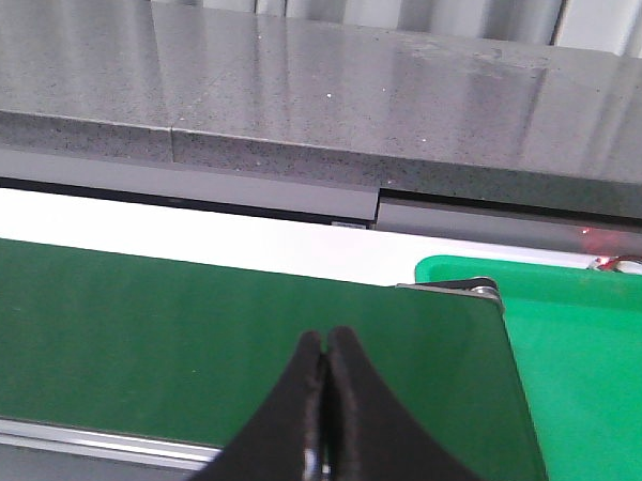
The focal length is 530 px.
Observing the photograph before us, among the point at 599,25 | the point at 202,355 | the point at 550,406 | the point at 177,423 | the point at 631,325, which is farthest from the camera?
the point at 599,25

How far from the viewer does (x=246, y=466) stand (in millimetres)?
66

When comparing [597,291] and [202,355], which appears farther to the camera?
[597,291]

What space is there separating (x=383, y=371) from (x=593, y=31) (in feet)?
3.216

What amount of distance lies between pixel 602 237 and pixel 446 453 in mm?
589

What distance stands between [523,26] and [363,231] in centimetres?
71.7

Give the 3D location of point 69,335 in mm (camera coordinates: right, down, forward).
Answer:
(-154, 58, 328)

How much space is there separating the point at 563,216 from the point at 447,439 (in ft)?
1.227

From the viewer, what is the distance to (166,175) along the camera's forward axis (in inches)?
22.91

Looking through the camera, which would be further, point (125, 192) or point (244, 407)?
point (125, 192)

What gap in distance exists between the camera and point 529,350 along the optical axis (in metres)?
0.450

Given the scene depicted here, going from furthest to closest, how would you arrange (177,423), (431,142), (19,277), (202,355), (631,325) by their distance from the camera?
(431,142)
(631,325)
(19,277)
(202,355)
(177,423)

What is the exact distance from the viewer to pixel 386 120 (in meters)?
0.619

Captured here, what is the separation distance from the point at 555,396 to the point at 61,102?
55.7 cm

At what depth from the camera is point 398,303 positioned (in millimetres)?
379

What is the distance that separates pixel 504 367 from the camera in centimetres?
33.7

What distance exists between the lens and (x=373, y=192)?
0.574m

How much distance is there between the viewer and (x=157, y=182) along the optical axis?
588 millimetres

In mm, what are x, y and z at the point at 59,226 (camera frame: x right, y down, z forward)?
(-268, -15, 546)

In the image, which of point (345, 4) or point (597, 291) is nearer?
point (597, 291)

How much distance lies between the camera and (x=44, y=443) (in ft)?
0.931

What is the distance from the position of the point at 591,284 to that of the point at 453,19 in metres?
0.735

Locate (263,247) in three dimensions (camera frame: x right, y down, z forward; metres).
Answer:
(-0.059, 0.007, 0.545)
